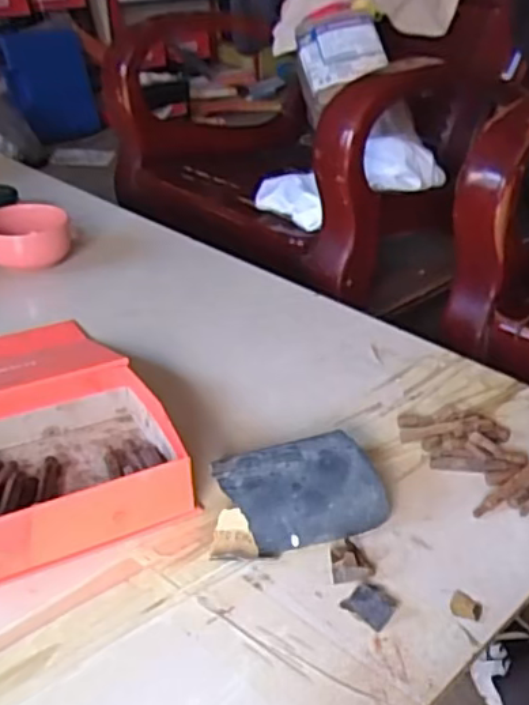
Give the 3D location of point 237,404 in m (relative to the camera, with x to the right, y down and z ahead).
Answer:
(-0.024, 0.049, 0.695)

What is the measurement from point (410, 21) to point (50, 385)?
143.1 centimetres

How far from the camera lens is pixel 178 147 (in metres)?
1.791

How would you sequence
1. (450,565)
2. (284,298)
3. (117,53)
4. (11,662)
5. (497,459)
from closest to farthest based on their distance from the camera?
1. (11,662)
2. (450,565)
3. (497,459)
4. (284,298)
5. (117,53)

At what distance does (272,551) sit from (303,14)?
1.448 meters

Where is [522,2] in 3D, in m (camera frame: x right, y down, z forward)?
(0.558, -0.751, 1.665)

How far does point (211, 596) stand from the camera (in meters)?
0.499

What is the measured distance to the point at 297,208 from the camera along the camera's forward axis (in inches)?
54.78

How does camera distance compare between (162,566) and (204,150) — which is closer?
(162,566)

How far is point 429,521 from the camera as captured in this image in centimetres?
55.7

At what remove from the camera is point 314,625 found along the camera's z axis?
478mm

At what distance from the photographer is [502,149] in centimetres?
108.0

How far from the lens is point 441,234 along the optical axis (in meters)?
1.574

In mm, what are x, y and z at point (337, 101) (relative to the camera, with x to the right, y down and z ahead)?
(121, -404, 1264)

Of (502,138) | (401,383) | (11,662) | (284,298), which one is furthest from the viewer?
(502,138)

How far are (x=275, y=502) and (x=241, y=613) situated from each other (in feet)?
0.268

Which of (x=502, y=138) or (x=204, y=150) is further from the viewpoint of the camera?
(x=204, y=150)

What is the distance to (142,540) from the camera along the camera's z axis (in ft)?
1.789

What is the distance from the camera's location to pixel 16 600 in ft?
1.641

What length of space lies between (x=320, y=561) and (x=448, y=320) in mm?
782

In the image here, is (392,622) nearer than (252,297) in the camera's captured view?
Yes

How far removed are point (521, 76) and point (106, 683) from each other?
4.938 feet

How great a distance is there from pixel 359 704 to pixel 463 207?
0.866 metres
